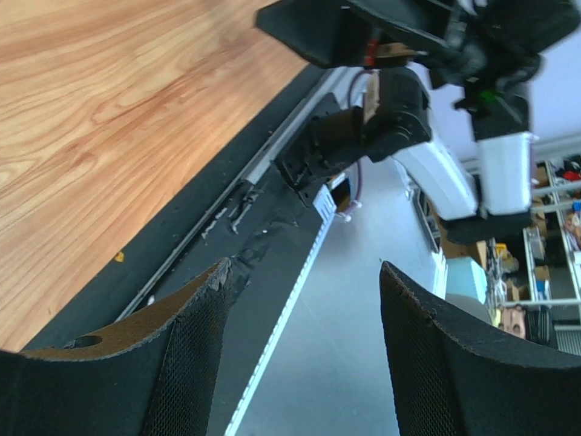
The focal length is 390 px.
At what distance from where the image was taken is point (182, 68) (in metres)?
0.342

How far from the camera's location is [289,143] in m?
0.450

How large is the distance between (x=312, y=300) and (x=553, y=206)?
4.593 m

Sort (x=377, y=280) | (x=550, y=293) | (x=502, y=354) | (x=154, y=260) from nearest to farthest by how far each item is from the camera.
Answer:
(x=502, y=354) → (x=154, y=260) → (x=377, y=280) → (x=550, y=293)

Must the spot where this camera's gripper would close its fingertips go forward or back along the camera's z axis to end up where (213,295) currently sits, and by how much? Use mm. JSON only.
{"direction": "back", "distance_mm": 30}

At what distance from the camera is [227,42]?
0.403 metres

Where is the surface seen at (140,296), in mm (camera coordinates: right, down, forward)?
(-103, 54, 271)

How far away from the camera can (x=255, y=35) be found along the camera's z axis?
1.475 ft

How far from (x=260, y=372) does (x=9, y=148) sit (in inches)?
9.80

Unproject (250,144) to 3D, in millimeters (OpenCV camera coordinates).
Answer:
(-41, -75, 407)

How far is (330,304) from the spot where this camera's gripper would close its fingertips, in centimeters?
33.6

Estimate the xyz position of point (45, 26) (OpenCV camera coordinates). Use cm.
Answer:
(-15.2, -11.9, 24.9)

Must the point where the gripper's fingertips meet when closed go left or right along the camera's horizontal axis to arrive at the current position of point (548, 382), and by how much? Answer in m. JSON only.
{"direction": "right", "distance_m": 0.024}

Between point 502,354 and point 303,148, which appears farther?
point 303,148

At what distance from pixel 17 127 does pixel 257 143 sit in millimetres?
228

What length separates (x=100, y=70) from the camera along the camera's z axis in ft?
0.906

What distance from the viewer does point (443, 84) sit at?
0.370m

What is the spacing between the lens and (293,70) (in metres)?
0.510

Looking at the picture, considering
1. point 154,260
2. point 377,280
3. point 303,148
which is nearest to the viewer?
point 154,260

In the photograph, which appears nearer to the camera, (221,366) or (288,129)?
(221,366)

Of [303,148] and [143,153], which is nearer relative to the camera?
[143,153]

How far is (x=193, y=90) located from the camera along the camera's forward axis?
1.145 ft

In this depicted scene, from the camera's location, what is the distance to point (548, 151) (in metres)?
0.689

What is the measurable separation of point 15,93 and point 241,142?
0.200 meters

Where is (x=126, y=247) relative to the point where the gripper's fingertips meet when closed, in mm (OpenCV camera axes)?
(-116, 0, 120)

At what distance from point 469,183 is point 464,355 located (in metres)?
0.485

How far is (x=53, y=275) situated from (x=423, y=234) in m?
0.785
